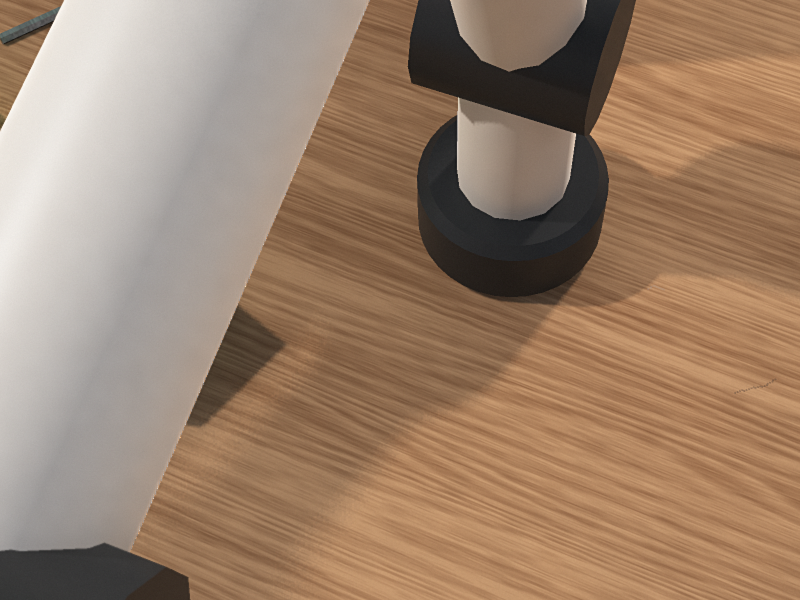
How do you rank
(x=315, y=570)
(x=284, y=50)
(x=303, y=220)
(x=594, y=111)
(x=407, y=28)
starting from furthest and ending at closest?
(x=407, y=28)
(x=303, y=220)
(x=315, y=570)
(x=594, y=111)
(x=284, y=50)

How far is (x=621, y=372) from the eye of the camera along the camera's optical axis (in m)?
0.54

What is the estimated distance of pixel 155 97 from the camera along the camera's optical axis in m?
0.20

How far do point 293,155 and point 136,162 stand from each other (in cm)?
2.7

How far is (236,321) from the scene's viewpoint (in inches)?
21.86

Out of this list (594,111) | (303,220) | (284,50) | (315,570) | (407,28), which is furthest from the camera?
(407,28)

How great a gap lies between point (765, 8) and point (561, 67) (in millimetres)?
213

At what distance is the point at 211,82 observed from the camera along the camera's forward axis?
20.3 cm

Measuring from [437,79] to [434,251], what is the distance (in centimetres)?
10.3

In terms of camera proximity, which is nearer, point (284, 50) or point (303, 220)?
point (284, 50)

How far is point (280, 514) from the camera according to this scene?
51.8 centimetres

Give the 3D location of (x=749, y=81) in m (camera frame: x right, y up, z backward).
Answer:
(0.144, 0.090, -0.603)

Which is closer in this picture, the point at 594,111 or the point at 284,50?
the point at 284,50

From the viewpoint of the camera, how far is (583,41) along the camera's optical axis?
43.9cm

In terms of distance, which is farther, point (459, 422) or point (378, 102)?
point (378, 102)

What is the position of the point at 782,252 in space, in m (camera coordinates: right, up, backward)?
(0.147, 0.018, -0.564)

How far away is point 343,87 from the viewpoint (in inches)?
23.88

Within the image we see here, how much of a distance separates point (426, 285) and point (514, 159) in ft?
0.26

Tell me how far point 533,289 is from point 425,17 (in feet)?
0.44

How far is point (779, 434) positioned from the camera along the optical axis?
0.53m

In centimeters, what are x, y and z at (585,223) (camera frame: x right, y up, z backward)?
(6.7, 2.8, -53.3)

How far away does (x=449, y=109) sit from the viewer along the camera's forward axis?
0.60m

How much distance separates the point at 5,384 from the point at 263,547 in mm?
331
